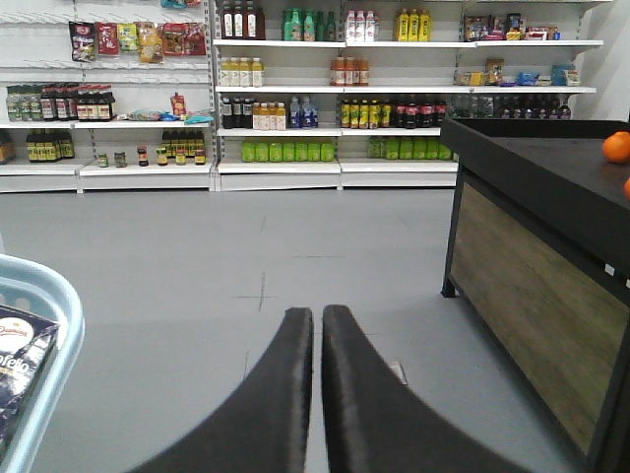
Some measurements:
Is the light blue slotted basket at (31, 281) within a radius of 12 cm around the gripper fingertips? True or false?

false

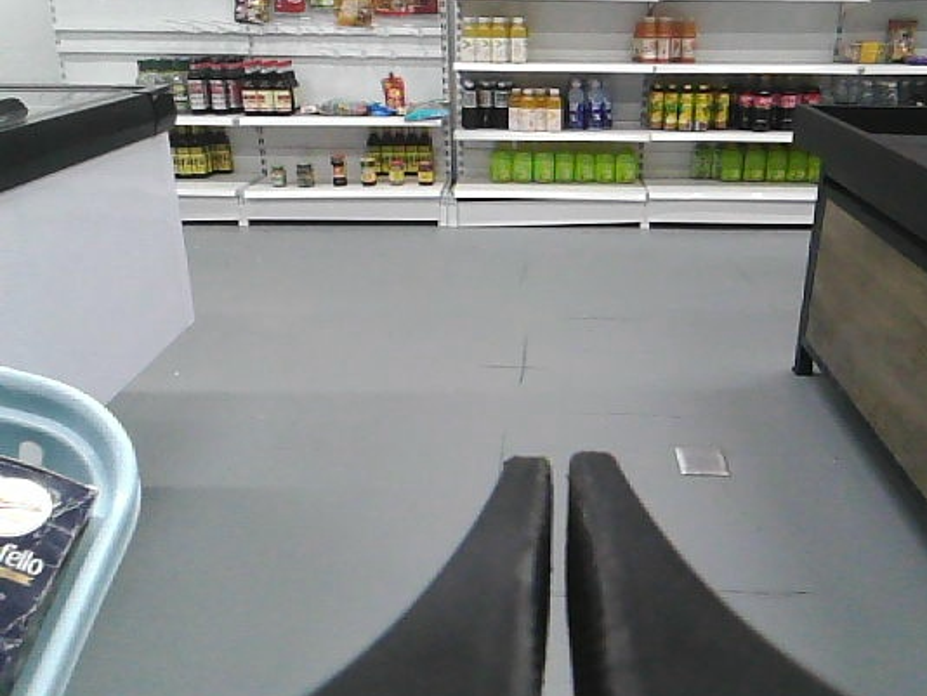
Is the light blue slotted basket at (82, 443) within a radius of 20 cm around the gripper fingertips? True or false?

false

